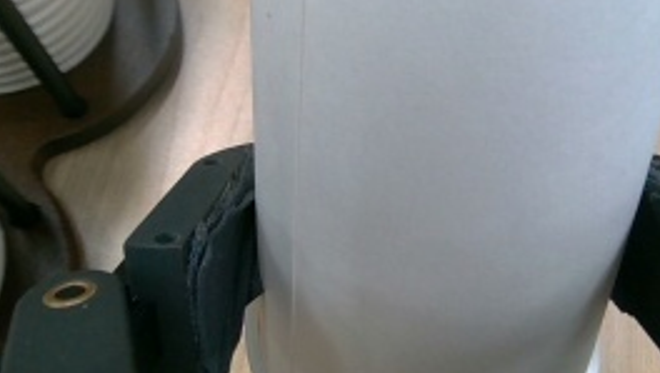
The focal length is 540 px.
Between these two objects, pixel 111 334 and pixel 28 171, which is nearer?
pixel 111 334

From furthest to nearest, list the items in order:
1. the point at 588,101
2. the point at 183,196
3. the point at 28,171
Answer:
1. the point at 28,171
2. the point at 183,196
3. the point at 588,101

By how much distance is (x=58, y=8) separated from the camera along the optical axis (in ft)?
0.545

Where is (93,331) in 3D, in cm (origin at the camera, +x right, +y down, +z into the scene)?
(-2.6, 1.6, 6.3)

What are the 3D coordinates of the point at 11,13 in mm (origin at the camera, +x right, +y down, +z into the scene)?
(-77, -42, 136)

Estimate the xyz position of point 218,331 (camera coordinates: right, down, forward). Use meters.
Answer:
(-0.016, 0.021, 0.082)

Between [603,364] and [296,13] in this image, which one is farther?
[603,364]

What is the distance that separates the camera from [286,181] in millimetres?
75

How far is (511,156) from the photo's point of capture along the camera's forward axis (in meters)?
0.060

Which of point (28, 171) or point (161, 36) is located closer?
point (28, 171)

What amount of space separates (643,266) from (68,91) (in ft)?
0.531

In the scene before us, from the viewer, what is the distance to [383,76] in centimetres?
5.9

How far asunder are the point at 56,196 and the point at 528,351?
6.30 inches

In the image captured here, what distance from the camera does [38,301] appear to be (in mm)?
68

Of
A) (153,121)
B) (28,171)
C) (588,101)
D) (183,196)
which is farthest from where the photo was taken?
(153,121)

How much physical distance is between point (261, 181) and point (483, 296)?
0.036 m

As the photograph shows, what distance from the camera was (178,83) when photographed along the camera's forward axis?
0.204m

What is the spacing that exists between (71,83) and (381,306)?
0.504 feet

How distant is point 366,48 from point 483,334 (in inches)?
1.64

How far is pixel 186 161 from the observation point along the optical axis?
193mm

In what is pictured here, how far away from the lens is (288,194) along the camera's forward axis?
0.246 ft

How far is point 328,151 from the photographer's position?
67 mm
